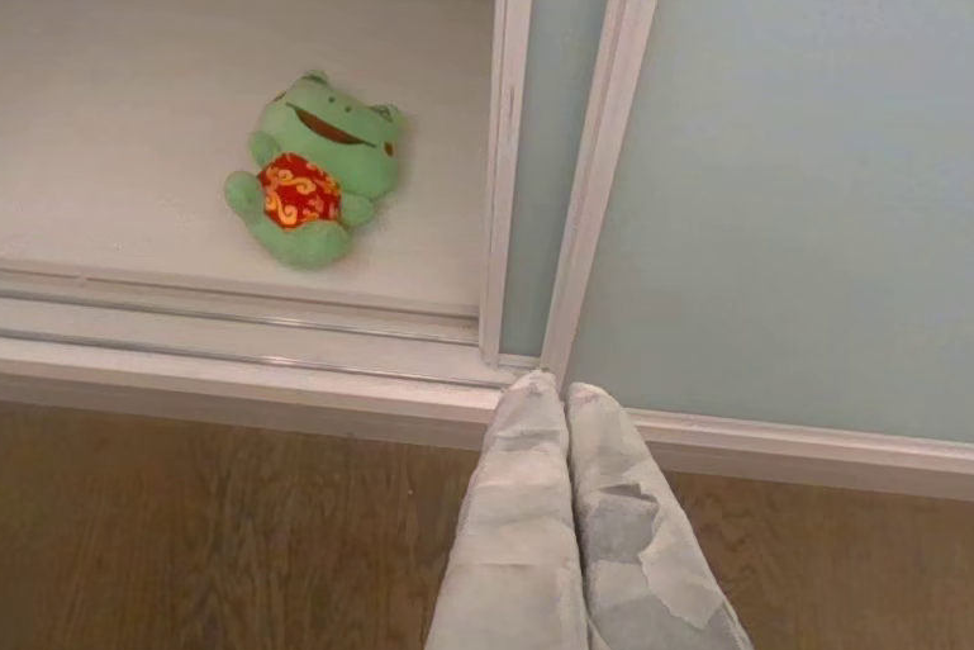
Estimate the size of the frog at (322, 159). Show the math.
True size ≈ 16.0 cm
Edges: (273, 254), (354, 98)
Size in the image = √((354 − 273)² + (254 − 98)²) = 176 px
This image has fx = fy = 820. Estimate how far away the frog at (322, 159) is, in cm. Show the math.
Depth = focal length × true size ÷ size in the image = 820 × 16.0 ÷ 176 = 74.5 cm
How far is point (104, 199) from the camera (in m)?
0.762
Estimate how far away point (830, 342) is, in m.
0.576
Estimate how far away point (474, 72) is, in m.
0.848
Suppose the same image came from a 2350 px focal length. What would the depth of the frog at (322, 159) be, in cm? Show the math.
Depth = focal length × true size ÷ size in the image = 2350 × 16.0 ÷ 176 = 213.6 cm
